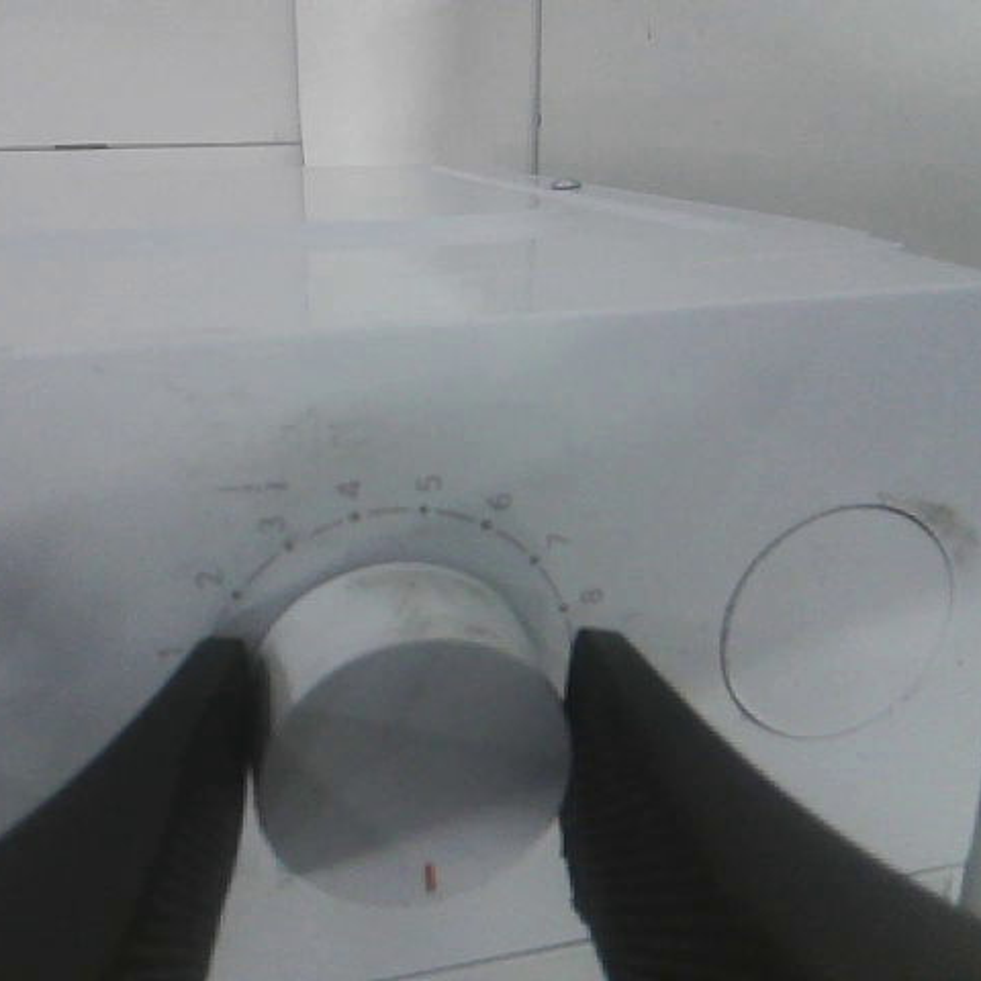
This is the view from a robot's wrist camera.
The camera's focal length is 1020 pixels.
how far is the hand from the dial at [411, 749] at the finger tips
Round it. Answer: Approx. 1 centimeter.
